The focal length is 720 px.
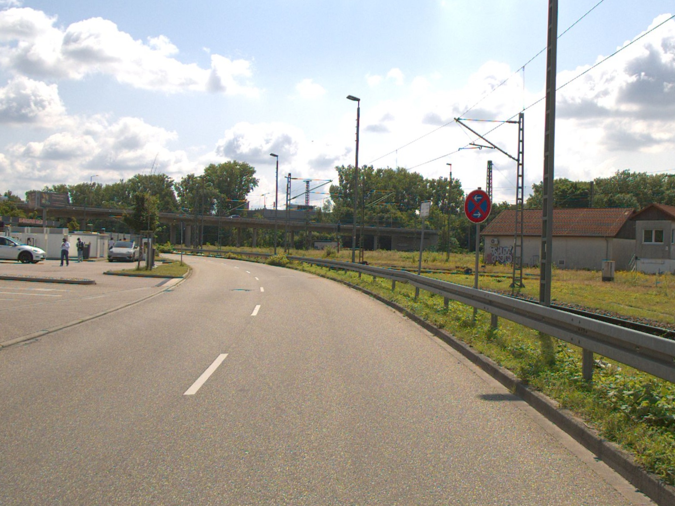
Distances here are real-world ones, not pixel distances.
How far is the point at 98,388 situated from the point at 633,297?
22529mm

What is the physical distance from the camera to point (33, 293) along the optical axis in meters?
23.4

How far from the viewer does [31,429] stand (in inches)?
253

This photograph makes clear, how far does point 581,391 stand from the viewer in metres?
6.83

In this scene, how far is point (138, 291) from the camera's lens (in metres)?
26.2

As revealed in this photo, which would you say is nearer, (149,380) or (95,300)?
(149,380)

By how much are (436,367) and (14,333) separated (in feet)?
26.6

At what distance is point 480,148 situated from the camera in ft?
105

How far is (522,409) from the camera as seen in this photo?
703 cm

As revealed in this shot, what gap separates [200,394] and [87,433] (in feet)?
5.72

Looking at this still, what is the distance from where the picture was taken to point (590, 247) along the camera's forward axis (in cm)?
7360

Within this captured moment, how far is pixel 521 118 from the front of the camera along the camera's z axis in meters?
32.1

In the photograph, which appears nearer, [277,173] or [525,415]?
[525,415]

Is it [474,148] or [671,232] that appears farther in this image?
[671,232]

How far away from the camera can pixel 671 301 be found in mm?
24819

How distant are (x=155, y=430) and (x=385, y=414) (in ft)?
6.88

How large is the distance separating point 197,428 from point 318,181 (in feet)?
187

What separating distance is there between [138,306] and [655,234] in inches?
2200

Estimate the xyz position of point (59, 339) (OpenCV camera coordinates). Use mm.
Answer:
(-4852, 1446, 12793)

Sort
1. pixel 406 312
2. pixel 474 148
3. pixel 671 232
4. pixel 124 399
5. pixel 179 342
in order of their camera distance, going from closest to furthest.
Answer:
1. pixel 124 399
2. pixel 179 342
3. pixel 406 312
4. pixel 474 148
5. pixel 671 232

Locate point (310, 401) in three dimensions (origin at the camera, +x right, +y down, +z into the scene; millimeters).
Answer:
(-280, 1464, 7469)

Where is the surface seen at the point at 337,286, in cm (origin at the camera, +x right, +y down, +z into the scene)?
(0, 131, 2975)

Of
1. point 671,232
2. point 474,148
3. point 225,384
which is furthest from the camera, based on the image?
point 671,232
